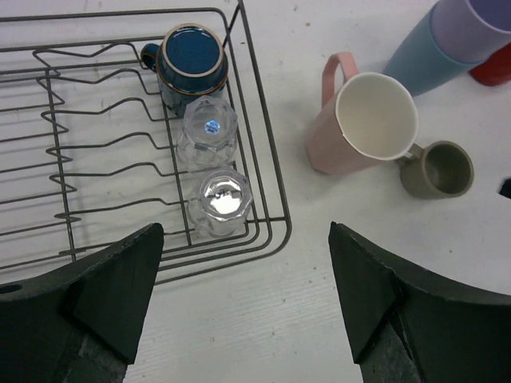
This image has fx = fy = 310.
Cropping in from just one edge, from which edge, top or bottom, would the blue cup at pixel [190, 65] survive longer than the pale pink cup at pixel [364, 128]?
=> Bottom
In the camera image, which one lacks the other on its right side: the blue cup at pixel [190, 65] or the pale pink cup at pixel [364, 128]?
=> The pale pink cup
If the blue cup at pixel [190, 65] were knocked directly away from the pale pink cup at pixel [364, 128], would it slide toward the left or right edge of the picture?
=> Left
